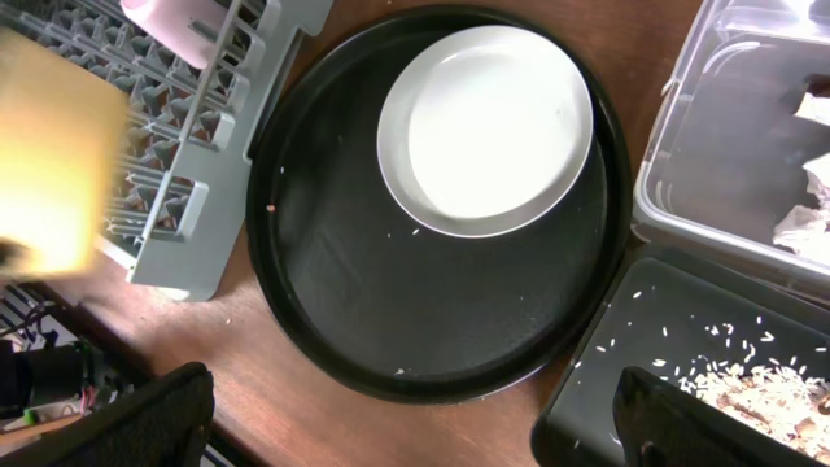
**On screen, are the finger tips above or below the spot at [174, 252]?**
The finger tips appear below the spot at [174, 252] in the picture.

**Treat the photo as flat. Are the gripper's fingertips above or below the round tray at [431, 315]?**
The gripper's fingertips appear below the round tray at [431, 315] in the photo.

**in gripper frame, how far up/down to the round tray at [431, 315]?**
You'd move 0.156 metres down.

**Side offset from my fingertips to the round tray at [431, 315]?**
Close to 0.016 metres to the right.

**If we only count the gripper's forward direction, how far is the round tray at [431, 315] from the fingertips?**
About 0.245 metres.

